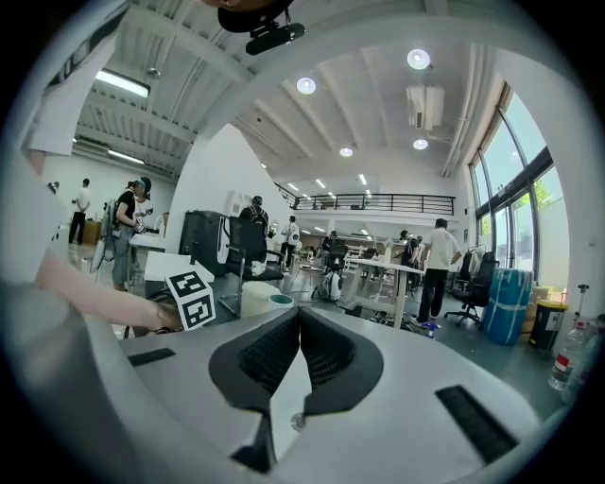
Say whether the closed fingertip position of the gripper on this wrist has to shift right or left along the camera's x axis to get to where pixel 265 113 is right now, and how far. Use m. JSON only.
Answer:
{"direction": "left", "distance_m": 1.318}

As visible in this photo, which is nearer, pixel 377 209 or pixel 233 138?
pixel 233 138

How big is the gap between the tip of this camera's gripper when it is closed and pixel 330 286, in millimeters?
2074

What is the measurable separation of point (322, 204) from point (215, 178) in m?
5.082

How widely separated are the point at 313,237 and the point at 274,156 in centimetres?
457.8

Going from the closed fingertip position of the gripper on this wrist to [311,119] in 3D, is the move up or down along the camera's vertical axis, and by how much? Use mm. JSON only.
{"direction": "up", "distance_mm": 4336}

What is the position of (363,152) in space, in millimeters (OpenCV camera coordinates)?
(2535, -3638, 5206)

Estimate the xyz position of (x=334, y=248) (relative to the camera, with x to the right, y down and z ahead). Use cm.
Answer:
(81.2, 22.6, 366.3)

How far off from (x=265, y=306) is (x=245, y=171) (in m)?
3.474

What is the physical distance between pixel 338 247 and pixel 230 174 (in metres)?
3.160

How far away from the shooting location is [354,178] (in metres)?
5.612

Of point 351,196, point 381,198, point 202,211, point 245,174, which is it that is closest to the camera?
point 202,211

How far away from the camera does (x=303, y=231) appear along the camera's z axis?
7473mm

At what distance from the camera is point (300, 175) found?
6727 millimetres

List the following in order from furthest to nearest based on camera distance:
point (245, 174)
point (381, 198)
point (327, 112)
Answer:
1. point (381, 198)
2. point (327, 112)
3. point (245, 174)

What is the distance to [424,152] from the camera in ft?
13.041

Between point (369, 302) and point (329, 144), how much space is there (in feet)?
20.802

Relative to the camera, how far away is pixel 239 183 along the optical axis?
3204 millimetres

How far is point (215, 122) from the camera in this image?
159.0 cm

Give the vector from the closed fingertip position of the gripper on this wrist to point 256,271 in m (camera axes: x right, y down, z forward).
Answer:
(-0.398, 0.230, 1.097)

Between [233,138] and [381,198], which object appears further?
[381,198]

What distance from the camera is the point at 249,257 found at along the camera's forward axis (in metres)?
1.514

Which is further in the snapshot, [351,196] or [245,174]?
[351,196]

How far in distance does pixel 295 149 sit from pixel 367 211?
4.305m

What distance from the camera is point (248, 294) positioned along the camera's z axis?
94.5 cm

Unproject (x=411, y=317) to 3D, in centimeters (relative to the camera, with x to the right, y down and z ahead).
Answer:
(143.4, 102.6, 148.4)

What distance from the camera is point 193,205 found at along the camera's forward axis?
2120mm
